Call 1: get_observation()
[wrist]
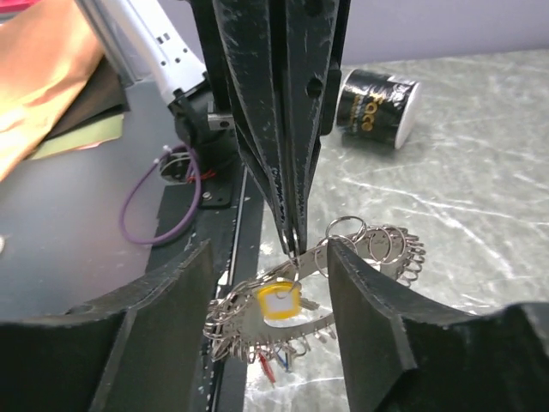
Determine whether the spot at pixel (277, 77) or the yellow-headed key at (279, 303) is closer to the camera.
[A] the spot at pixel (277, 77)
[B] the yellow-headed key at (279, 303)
A
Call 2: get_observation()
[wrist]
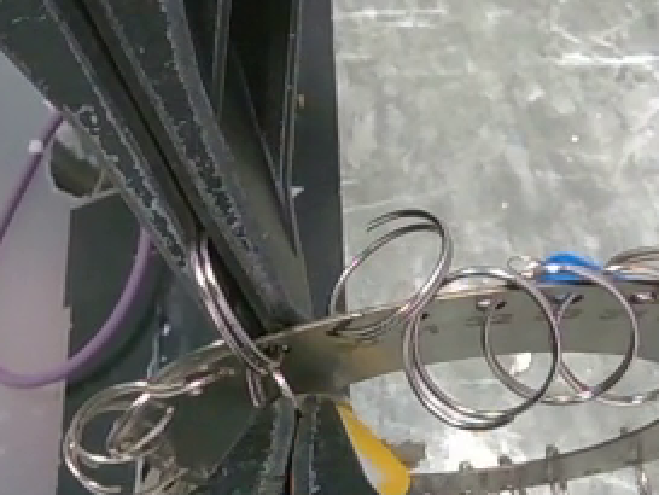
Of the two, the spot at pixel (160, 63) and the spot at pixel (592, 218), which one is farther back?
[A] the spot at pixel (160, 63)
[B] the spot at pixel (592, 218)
B
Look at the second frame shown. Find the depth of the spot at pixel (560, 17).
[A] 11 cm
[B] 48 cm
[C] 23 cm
B
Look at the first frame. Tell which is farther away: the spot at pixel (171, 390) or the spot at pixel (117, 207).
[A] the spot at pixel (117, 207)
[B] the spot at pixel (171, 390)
A
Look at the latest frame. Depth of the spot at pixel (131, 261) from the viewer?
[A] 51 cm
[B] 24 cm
A
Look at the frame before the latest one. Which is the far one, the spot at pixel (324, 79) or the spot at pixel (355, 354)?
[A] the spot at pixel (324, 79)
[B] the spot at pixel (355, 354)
A
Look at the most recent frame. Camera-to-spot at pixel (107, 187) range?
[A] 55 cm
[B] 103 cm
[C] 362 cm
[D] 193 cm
A
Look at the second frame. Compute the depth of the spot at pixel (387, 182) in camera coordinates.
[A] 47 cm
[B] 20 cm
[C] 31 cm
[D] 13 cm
A
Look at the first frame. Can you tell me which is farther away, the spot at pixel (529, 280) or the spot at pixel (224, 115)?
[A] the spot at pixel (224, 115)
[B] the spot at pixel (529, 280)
B
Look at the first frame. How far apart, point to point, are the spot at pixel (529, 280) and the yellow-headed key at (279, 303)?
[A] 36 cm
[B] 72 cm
A
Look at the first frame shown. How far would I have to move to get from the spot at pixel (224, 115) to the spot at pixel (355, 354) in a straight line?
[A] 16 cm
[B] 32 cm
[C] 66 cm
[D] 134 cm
A
